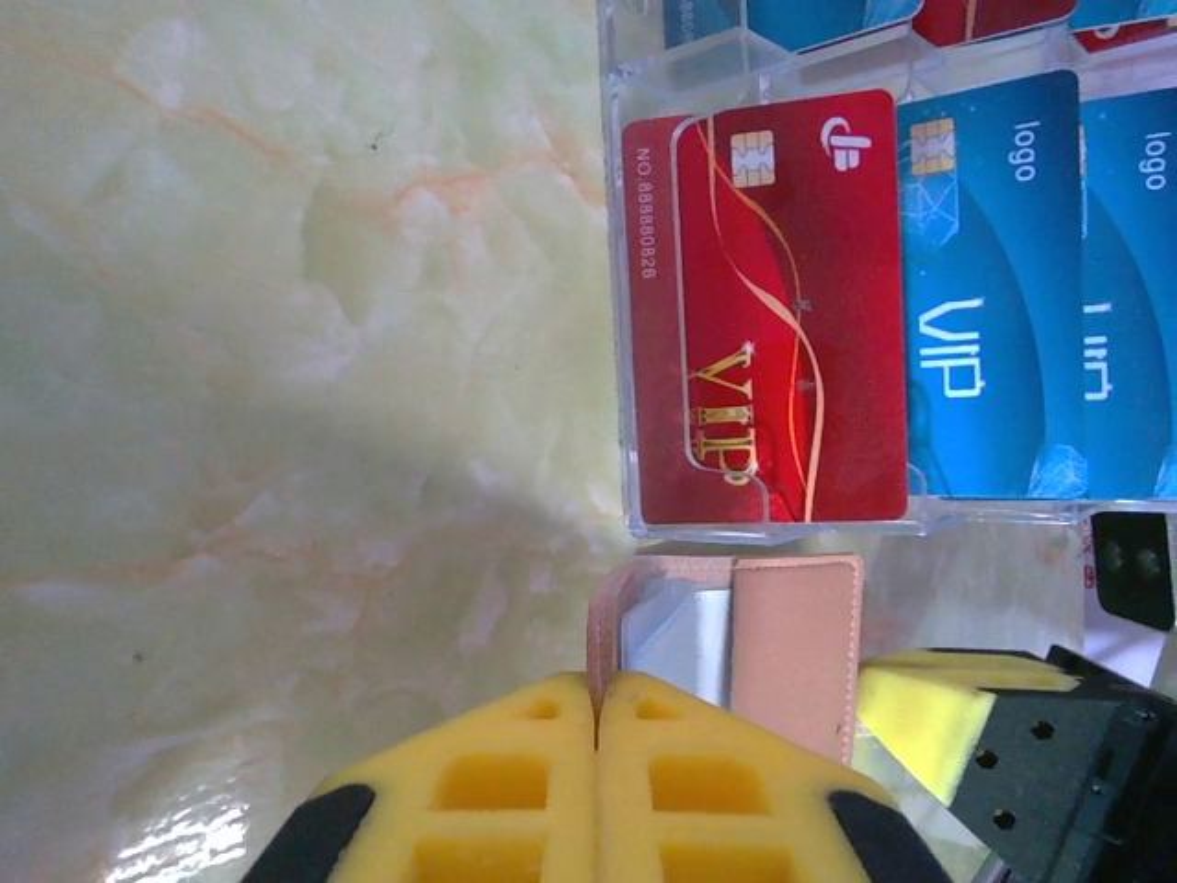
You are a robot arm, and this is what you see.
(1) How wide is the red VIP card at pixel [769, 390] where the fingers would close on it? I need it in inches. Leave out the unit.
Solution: 2.1
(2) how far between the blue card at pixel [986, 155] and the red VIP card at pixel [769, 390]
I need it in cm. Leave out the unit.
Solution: 6.7
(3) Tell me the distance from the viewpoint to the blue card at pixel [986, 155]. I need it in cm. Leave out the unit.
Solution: 14.9
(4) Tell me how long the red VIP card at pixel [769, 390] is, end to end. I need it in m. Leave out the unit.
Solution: 0.084
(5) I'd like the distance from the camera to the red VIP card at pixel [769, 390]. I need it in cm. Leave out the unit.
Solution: 14.9
